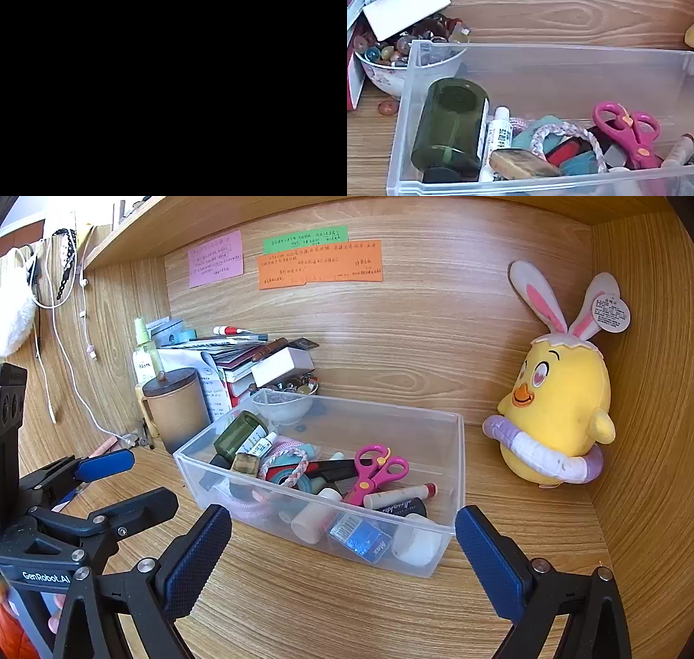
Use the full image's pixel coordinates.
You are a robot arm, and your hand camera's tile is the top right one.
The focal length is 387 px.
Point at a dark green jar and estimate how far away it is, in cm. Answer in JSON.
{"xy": [449, 126], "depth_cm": 21.7}
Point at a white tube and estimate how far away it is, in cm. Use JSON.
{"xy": [492, 164], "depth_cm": 20.9}
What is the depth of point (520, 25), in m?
0.425
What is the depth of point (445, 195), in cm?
16.7
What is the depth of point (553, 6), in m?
0.422
